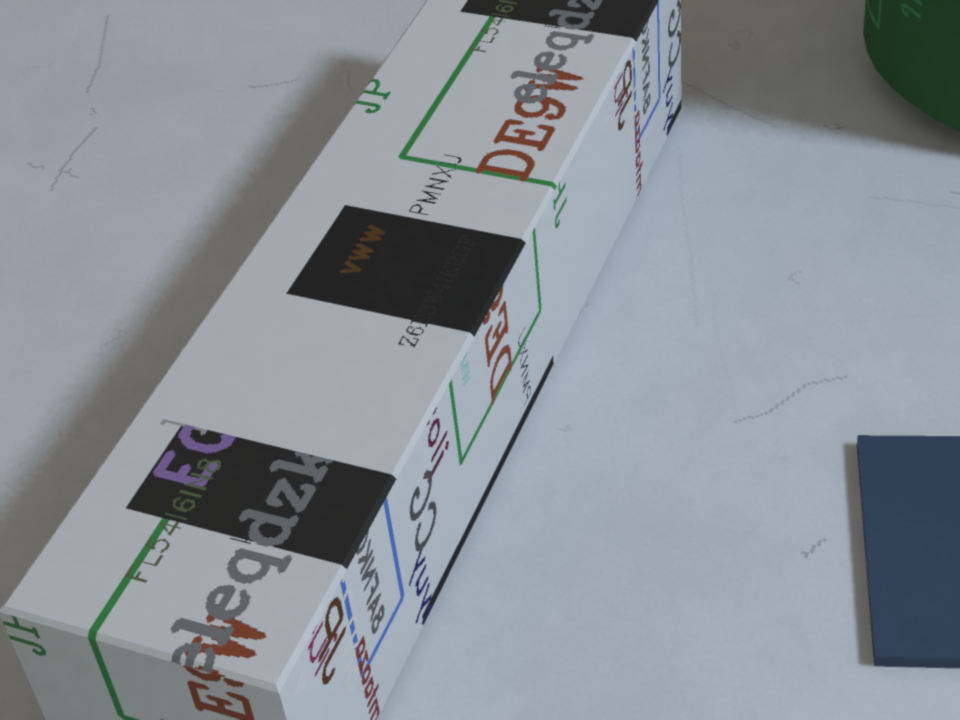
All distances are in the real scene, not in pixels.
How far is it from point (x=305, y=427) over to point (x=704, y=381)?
Straight line: 3.5in.
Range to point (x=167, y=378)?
That's 11.8in.
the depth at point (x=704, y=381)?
The depth is 13.5in.
